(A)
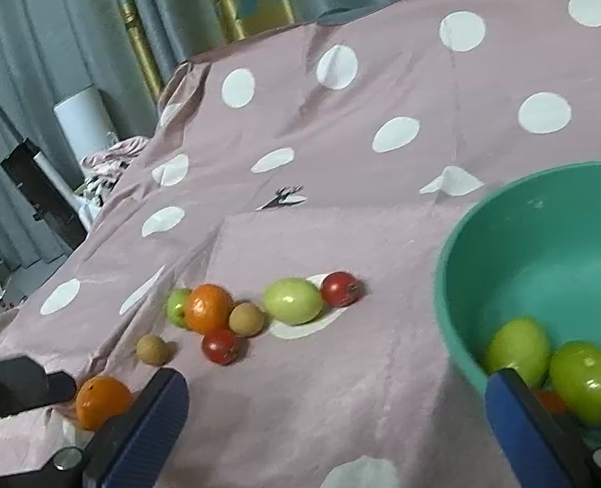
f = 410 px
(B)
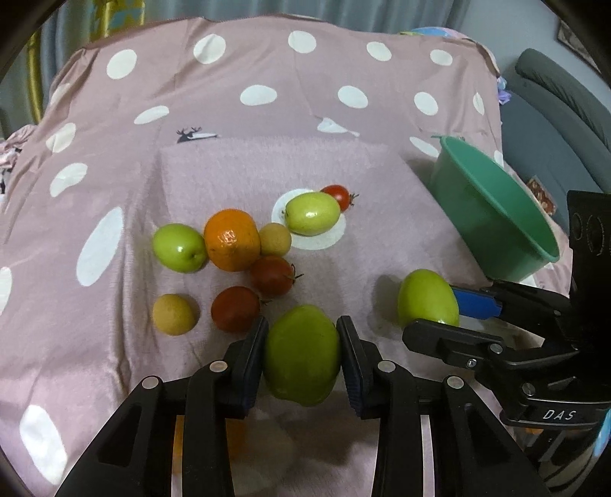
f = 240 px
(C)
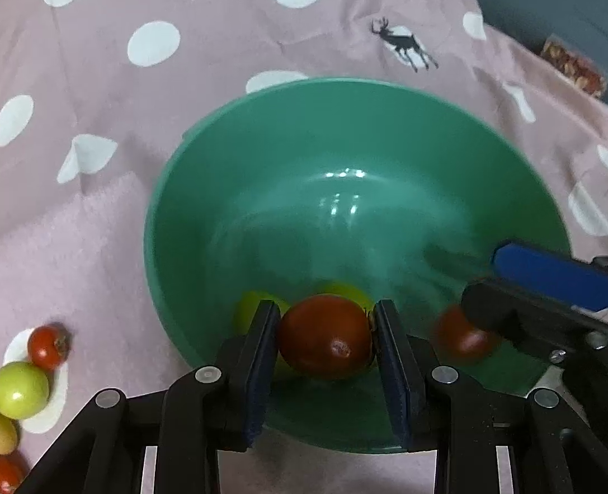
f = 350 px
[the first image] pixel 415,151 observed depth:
485 millimetres
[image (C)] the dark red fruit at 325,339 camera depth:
105 millimetres
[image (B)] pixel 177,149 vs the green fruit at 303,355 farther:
Pixel 177,149
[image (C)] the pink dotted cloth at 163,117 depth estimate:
291 millimetres
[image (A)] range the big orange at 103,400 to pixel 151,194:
497 millimetres
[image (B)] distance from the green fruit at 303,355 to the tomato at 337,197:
152 millimetres
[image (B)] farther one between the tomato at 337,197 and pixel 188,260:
The tomato at 337,197
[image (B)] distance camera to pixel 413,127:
412 millimetres
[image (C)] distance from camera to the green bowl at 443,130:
201 millimetres
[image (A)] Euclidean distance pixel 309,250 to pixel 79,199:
710 millimetres
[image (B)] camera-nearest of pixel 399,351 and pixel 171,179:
Pixel 399,351
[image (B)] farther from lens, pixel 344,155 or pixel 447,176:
Pixel 344,155
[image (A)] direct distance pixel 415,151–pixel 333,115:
187 millimetres
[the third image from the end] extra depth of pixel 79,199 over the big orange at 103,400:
591 millimetres
